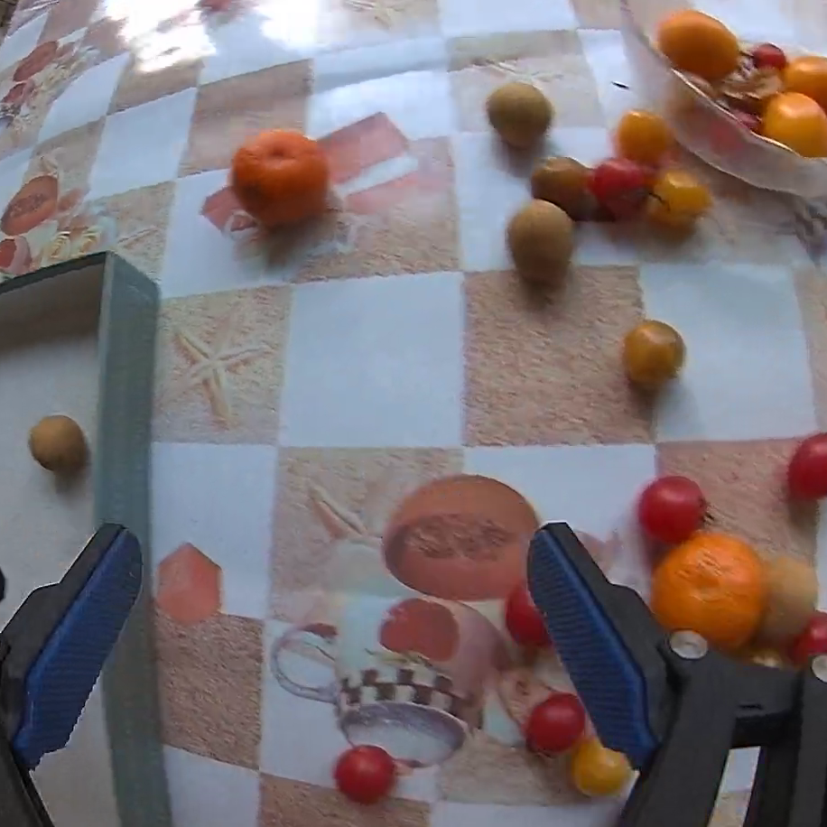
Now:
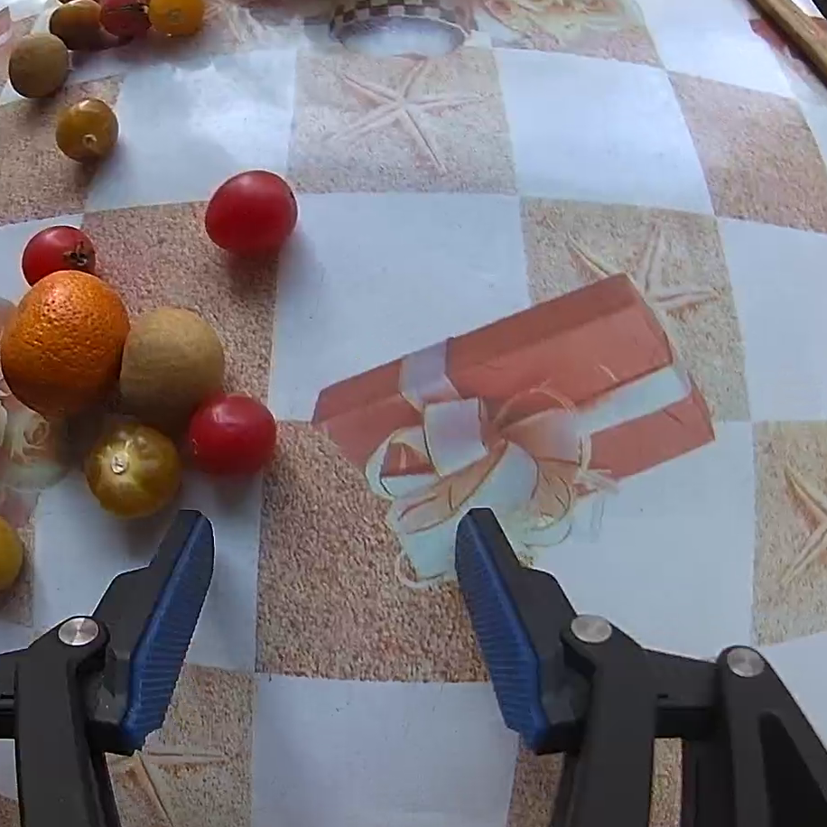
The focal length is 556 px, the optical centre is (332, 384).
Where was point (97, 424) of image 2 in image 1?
hidden
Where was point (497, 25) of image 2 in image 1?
out of view
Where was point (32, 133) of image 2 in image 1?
[546, 326]
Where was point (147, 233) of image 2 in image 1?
[721, 468]
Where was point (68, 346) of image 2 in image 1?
[749, 613]
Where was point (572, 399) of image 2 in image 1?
out of view
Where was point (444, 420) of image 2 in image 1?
out of view
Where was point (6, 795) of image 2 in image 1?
out of view
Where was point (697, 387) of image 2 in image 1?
out of view
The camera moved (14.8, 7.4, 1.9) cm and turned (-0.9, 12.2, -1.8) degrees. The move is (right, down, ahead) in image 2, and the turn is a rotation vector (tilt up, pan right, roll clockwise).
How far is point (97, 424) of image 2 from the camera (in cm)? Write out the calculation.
In image 1: hidden, so can't triangulate
Depth ≈ 14.2 cm
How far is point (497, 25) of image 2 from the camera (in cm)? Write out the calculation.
In image 1: out of view, so can't triangulate
Depth ≈ 16.1 cm
